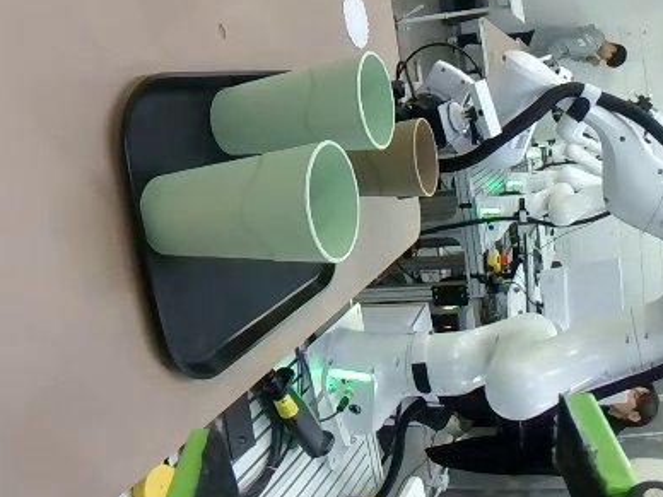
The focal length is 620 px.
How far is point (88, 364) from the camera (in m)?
0.394
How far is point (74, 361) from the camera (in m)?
0.383
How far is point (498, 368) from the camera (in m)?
0.942
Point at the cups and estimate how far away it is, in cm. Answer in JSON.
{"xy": [250, 224], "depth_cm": 42.4}
